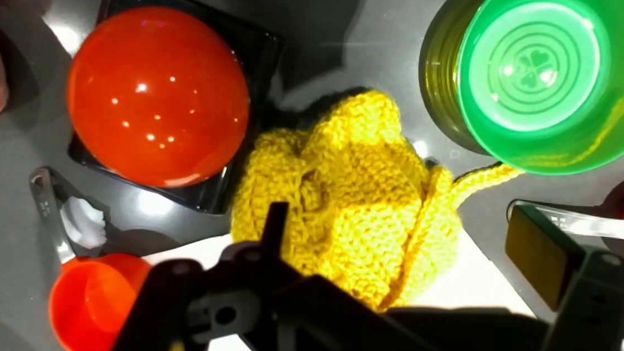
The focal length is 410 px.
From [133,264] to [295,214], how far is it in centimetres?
15.4

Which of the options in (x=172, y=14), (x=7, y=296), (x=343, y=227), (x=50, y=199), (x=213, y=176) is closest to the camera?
(x=172, y=14)

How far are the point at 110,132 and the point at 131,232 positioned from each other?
15.8 centimetres

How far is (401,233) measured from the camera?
0.258 metres

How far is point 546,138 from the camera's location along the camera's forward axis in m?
0.269

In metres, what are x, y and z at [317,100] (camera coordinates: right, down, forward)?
(0.004, -0.052, 0.283)

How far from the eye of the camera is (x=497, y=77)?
0.263m

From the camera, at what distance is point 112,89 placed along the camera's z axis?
186mm

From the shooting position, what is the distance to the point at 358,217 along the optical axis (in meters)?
0.251

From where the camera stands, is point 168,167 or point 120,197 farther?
point 120,197

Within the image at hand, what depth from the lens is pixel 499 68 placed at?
0.261m

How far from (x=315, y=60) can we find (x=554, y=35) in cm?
15.4

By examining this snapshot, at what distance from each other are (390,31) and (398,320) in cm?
22.2

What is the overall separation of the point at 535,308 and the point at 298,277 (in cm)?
28.2

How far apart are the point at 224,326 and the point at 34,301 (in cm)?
32.8

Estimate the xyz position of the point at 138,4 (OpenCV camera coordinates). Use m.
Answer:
(-0.086, -0.085, 0.207)

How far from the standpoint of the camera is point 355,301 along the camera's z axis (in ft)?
0.294

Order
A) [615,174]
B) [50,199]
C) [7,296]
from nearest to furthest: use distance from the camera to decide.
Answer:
[615,174] → [50,199] → [7,296]

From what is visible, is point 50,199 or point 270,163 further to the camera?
point 50,199

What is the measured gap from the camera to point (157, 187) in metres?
0.214

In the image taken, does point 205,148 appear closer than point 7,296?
Yes

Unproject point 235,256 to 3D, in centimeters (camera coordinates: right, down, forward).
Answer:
(-2.2, 2.3, 11.7)

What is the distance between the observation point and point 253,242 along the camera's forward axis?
0.124 m
